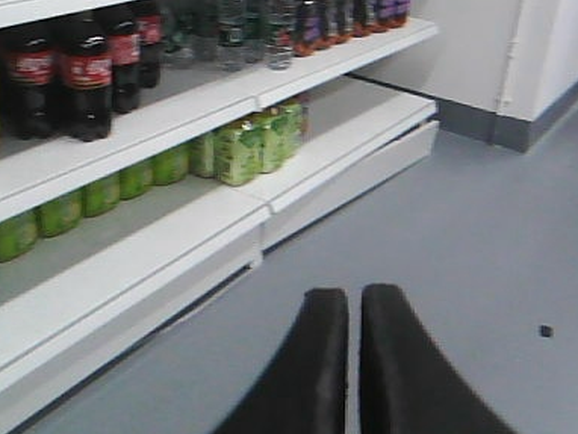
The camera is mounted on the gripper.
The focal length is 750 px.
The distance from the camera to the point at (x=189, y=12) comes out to 5.6 ft.
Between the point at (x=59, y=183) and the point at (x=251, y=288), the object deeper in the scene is the point at (x=251, y=288).
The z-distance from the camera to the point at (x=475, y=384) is 4.9 ft.
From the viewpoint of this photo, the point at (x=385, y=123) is 7.1 ft away.
